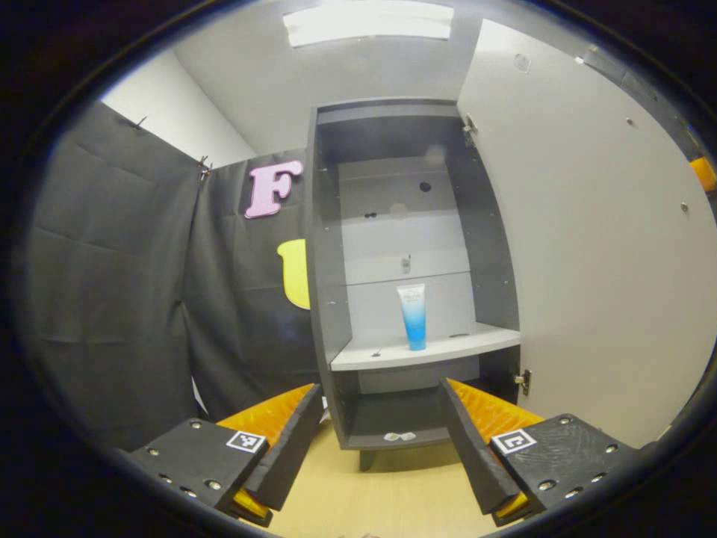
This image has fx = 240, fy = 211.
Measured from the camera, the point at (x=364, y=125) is 48.6 cm away.
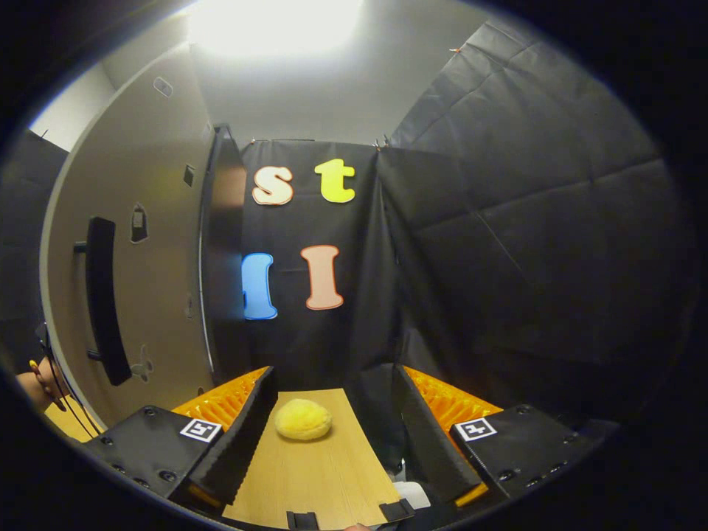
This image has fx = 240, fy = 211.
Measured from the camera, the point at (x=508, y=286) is 44.1 cm away.
